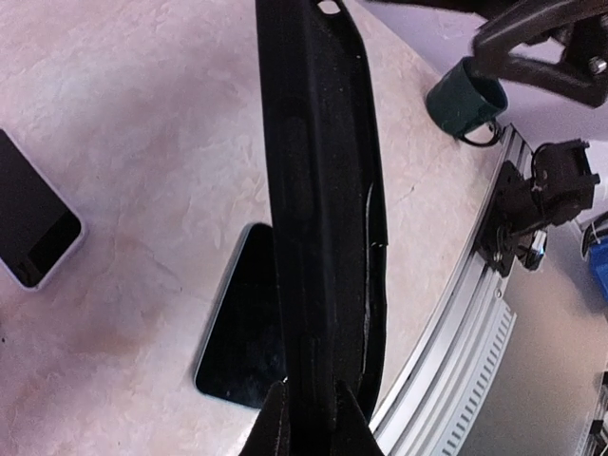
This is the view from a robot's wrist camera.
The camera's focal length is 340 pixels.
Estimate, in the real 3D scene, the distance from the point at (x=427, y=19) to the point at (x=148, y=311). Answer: 0.603 metres
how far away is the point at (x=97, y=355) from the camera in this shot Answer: 0.203 metres
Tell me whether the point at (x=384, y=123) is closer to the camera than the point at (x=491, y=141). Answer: yes
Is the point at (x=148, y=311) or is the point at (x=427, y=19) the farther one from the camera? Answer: the point at (x=427, y=19)
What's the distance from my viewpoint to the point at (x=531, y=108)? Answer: 0.478 metres
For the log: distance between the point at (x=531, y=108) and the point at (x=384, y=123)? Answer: 0.335 metres
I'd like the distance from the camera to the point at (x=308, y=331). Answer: 0.064 metres
